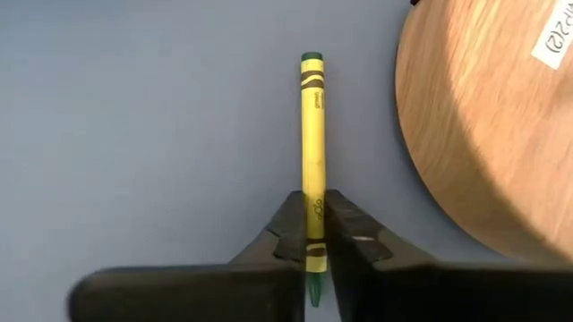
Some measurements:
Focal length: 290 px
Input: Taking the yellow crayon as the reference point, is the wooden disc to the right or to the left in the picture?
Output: right
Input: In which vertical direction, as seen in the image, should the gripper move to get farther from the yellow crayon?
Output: down
